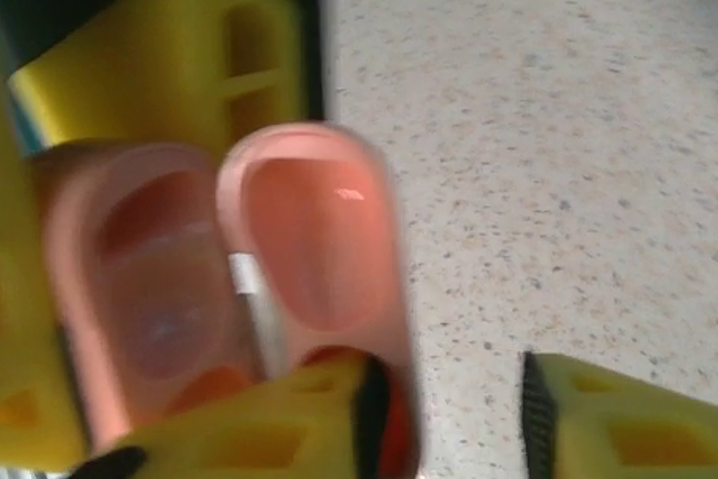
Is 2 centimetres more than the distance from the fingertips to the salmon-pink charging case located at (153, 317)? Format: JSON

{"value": false}

